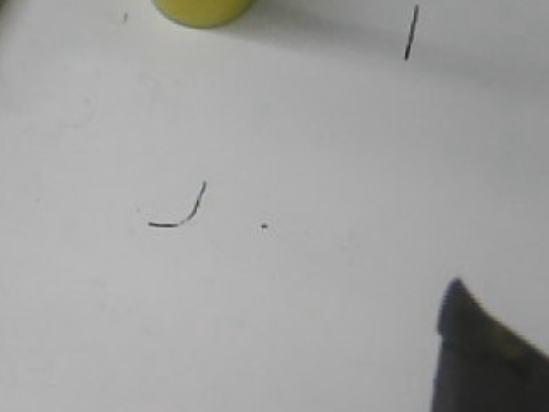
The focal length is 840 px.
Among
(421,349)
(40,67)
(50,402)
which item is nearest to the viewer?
(50,402)

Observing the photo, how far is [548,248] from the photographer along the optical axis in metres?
0.429

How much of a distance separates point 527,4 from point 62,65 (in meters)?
0.263

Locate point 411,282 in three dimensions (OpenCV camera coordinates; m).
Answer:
(0.063, 0.036, 0.413)

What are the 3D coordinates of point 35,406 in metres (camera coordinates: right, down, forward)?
(-0.104, 0.087, 0.364)

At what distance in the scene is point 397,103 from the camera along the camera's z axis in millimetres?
455

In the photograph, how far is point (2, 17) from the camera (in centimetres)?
44.6

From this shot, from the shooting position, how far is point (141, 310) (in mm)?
389

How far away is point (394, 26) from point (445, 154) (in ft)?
0.270

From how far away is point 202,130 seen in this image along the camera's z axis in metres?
0.433

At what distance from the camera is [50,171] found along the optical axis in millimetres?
412

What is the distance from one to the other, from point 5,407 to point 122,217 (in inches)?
4.03

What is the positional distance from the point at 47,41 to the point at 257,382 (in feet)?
0.694

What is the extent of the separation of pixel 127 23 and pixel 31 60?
0.188 ft

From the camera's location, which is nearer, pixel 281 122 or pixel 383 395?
pixel 383 395

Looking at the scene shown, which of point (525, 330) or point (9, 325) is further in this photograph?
point (525, 330)

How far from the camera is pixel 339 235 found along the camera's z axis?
419 millimetres

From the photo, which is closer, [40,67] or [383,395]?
[383,395]

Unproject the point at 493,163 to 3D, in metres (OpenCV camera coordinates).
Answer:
(0.110, -0.022, 0.446)

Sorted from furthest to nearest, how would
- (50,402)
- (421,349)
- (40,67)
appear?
(40,67) → (421,349) → (50,402)

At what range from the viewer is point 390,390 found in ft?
1.277

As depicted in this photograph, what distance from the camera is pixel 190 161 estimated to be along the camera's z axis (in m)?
0.425
